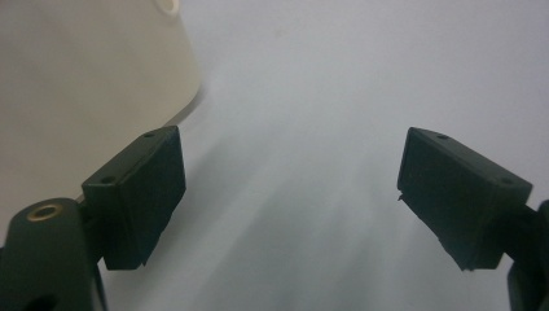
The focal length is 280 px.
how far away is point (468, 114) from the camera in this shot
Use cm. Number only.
14.3

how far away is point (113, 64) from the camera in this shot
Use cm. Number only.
10.6

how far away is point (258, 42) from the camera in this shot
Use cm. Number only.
18.9

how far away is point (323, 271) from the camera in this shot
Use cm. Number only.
10.7

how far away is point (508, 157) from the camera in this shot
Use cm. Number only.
12.8

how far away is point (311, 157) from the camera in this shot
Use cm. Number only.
13.6

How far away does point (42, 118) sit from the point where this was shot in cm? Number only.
9.7

